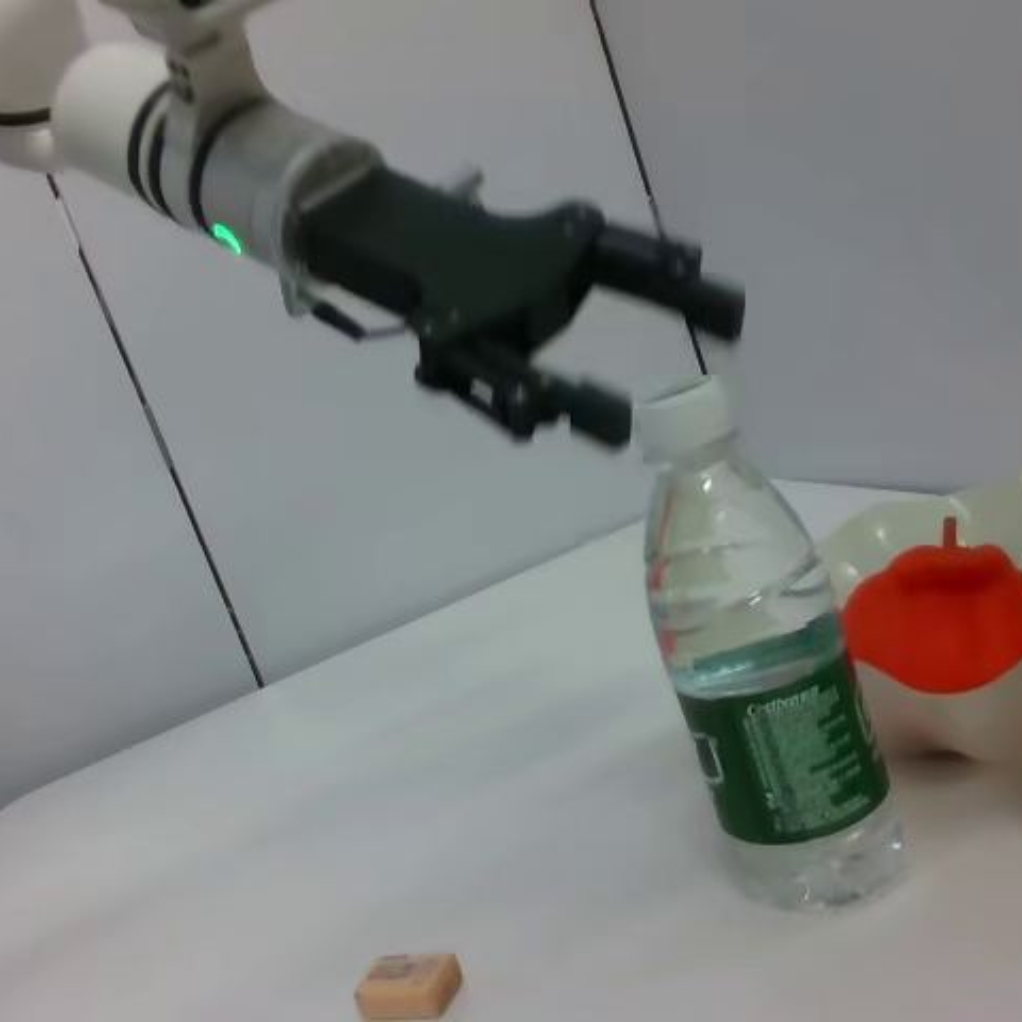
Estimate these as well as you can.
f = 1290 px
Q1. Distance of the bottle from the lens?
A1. That's 40.7 centimeters.

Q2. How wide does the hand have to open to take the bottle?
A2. Around 5.7 centimeters across.

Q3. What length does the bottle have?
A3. Around 17.9 centimeters, longest side.

